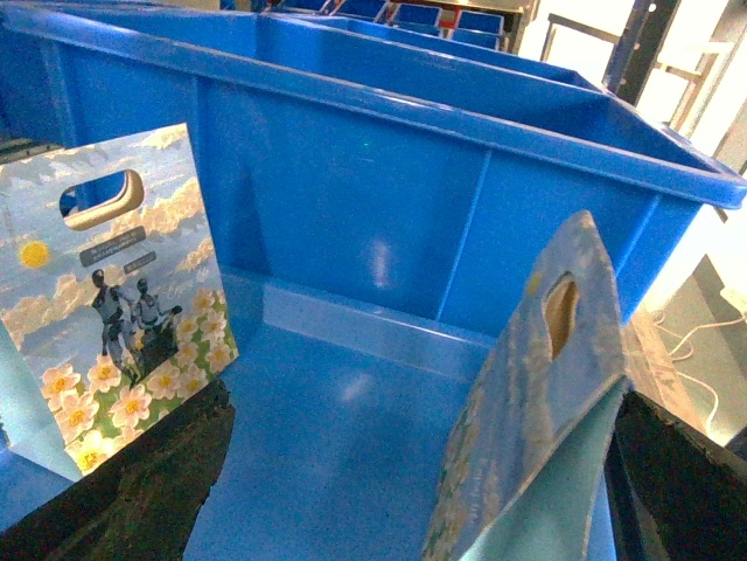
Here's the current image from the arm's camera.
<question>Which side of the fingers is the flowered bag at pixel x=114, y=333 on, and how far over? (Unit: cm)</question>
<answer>Left: 14.6 cm.</answer>
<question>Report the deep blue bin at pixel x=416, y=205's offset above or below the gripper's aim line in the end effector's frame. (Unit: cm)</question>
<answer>Down: 3.4 cm.</answer>
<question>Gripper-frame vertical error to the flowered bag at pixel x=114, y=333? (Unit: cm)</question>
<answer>Down: 6.7 cm.</answer>
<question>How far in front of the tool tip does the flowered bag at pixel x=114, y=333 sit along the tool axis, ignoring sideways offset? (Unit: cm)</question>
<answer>Roughly 11.3 cm.</answer>
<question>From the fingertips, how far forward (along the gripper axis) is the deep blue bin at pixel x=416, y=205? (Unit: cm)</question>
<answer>Roughly 21.0 cm.</answer>
